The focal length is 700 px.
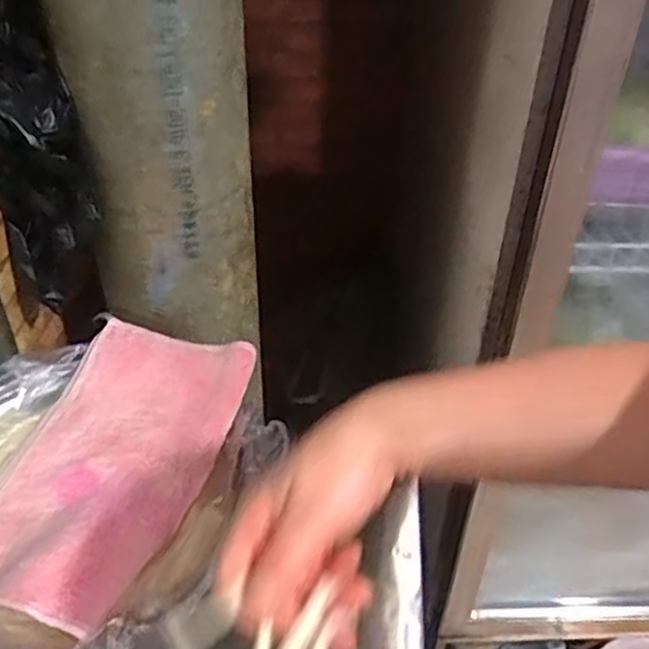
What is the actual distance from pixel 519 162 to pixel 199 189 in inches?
10.88

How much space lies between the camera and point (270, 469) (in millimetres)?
546

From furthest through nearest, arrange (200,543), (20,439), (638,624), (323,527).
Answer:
1. (638,624)
2. (20,439)
3. (200,543)
4. (323,527)

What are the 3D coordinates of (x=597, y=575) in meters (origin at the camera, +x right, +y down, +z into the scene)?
(0.380, 0.348, 1.025)

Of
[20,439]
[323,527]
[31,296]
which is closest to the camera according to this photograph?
[323,527]

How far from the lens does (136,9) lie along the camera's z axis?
50.4 cm

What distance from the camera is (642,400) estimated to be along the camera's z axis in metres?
0.357

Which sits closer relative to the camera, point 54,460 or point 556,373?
point 556,373

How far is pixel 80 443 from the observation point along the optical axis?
1.811 ft

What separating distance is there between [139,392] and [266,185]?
0.604 m

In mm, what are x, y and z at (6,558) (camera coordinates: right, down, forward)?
(-208, 152, 468)

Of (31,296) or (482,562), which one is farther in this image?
(482,562)

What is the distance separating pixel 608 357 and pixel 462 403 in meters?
0.085

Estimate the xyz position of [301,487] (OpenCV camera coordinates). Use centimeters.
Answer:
(-1.1, 7.8, 34.5)

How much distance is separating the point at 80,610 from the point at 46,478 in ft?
0.380

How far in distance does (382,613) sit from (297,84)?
29.60 inches

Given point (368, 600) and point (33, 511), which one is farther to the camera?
point (33, 511)

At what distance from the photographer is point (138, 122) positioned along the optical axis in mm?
559

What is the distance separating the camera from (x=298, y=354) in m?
1.064

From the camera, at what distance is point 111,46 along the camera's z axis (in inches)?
20.44

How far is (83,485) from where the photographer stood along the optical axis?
0.515m

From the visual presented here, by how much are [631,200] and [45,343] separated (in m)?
0.652

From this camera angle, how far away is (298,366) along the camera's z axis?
106.4cm
